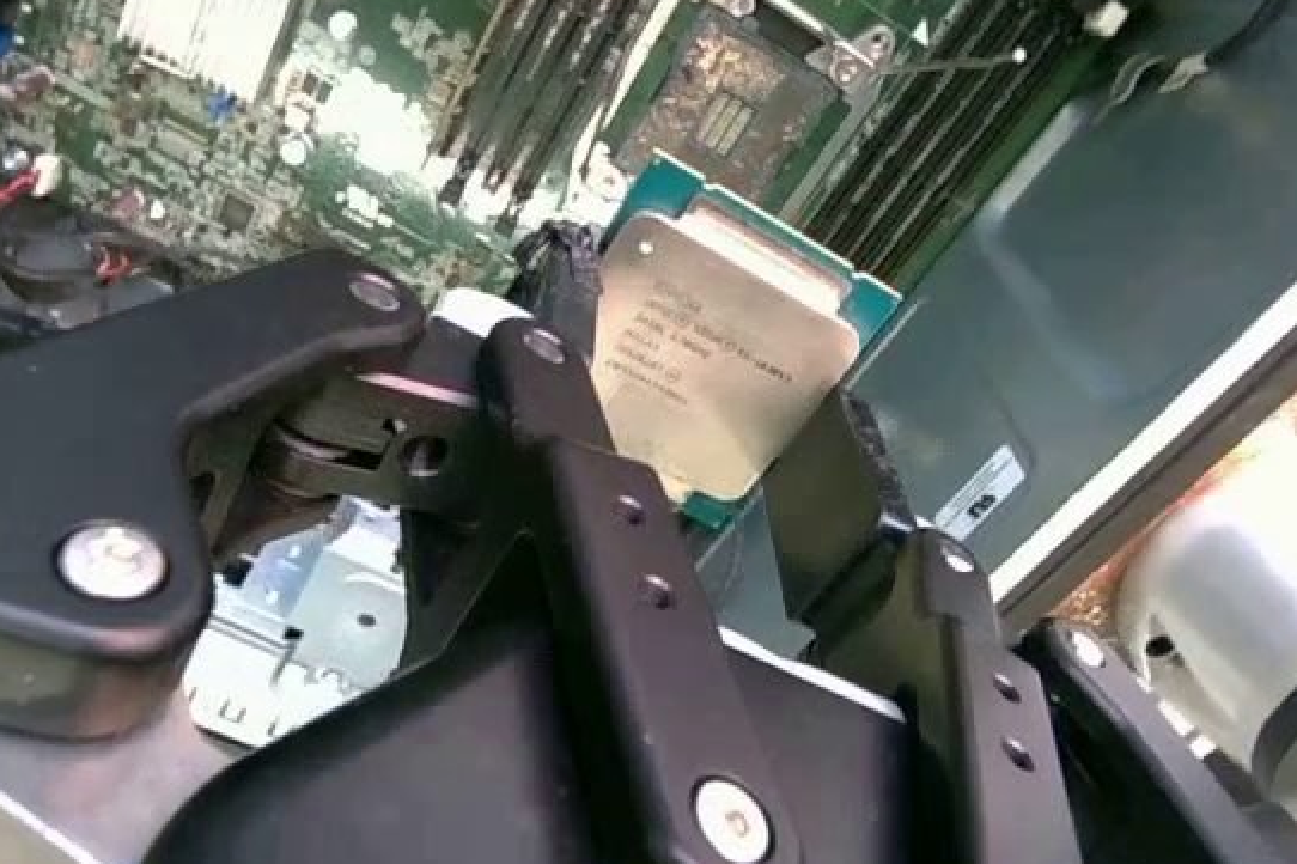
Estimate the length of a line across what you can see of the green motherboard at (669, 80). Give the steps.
Actual size ≈ 35.3 cm
Opposite edges: (1, 80), (1080, 80)
Apparent size = 1080 - 1 = 1079 px
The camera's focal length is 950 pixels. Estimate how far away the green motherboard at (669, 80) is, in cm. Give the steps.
Distance from the camera = focal length · actual size / apparent size = 950 · 35.3 / 1079 = 31.1 cm
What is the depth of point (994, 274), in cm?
30.5
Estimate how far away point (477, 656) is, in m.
0.08
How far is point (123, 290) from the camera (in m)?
0.35
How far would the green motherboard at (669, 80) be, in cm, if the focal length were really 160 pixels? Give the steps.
Distance from the camera = focal length · actual size / apparent size = 160 · 35.3 / 1079 = 5.2 cm
